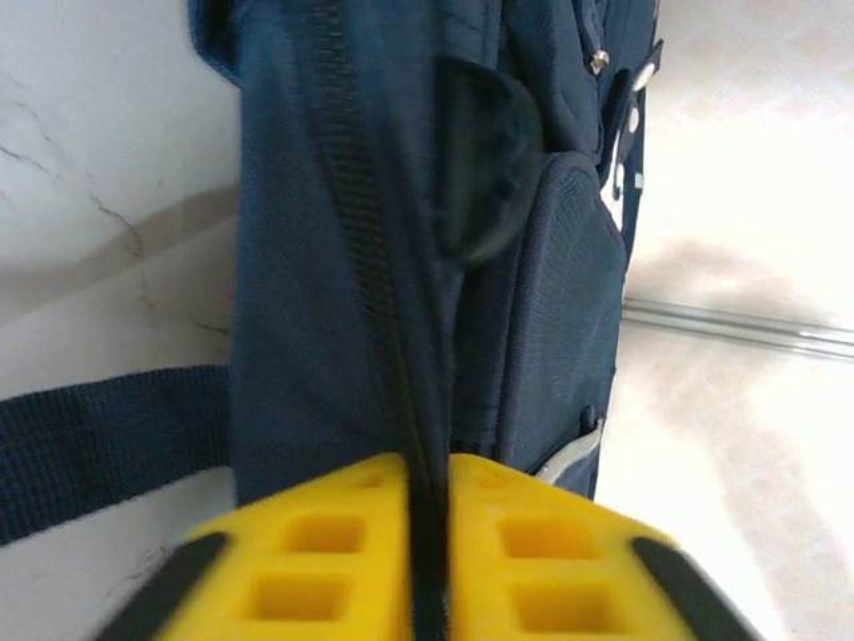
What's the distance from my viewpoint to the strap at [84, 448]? 4.7 inches
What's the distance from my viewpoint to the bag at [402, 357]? 3.1 inches
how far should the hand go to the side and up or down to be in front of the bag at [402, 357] 0.2 inches left / 1.1 inches up
